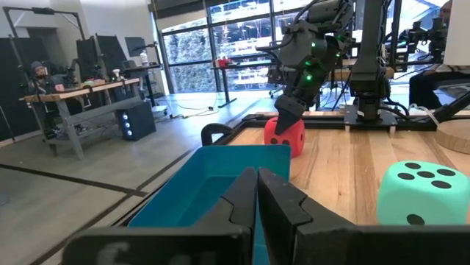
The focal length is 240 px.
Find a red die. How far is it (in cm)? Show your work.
Pixel: (291, 138)
Endpoints: (264, 134), (304, 139)
Apparent span = √((304 − 264)² + (139 − 134)²) = 40 px
Actual span ≈ 9.3 cm
Depth = focal length × actual span ÷ apparent span = 240 × 9.3 ÷ 40 = 55.8 cm
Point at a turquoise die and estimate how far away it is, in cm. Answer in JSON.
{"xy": [424, 188], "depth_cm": 26.1}
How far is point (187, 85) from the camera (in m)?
5.393
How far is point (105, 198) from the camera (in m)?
2.107
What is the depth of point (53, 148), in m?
3.321
